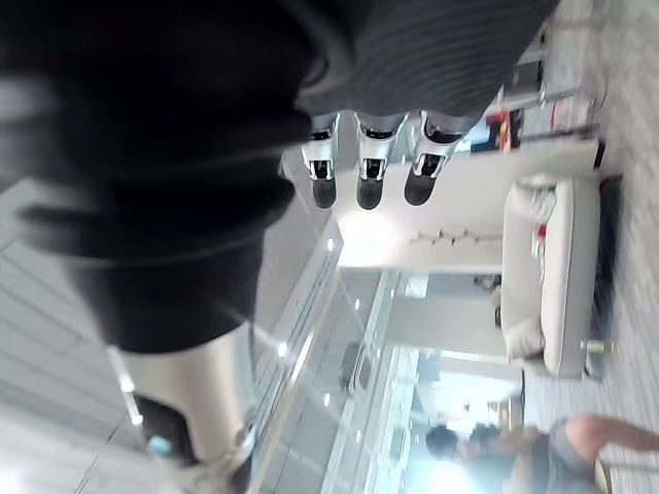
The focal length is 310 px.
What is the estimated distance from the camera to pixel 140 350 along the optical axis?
0.234ft

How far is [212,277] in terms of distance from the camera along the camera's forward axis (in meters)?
0.068

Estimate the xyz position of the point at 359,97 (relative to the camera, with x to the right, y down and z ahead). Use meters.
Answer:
(0.010, -0.040, 0.077)

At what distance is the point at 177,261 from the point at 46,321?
81.71 inches

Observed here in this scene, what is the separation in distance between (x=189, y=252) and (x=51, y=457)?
2.277 m

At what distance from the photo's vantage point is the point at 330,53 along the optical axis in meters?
0.061

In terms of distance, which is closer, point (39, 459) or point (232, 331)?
point (232, 331)

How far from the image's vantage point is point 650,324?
54.64 inches

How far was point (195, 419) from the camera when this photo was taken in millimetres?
82

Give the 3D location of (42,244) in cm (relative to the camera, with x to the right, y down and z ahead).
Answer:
(-5.1, -0.3, 5.7)

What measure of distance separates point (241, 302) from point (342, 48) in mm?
59

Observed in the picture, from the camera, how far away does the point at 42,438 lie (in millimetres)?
1547

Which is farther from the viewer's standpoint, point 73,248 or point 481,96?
point 481,96

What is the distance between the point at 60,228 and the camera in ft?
0.184

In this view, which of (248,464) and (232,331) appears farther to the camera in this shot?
(248,464)

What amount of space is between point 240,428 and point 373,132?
0.121 metres

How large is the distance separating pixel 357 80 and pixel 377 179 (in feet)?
0.349

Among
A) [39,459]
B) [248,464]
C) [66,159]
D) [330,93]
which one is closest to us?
[66,159]

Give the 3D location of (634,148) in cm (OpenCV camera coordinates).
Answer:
(159.0, -56.1, 154.4)

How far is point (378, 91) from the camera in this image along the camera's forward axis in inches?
2.94

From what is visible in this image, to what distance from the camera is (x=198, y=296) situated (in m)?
0.068

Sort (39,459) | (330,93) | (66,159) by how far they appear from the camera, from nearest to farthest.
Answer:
1. (66,159)
2. (330,93)
3. (39,459)

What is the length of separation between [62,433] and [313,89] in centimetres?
227.1
